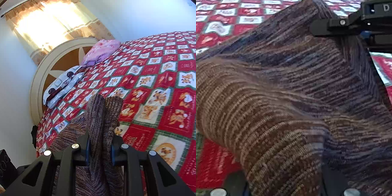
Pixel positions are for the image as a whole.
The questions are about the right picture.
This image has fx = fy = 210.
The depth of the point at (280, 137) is 98 mm.
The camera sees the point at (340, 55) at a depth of 199 mm.
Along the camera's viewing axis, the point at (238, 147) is 102 mm out.
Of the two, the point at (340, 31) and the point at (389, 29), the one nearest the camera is the point at (389, 29).
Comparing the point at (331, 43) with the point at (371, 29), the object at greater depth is the point at (331, 43).
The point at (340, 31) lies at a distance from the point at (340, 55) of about 24 mm.
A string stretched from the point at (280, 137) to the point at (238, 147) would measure 24 mm.
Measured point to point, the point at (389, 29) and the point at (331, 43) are 63 mm apart.
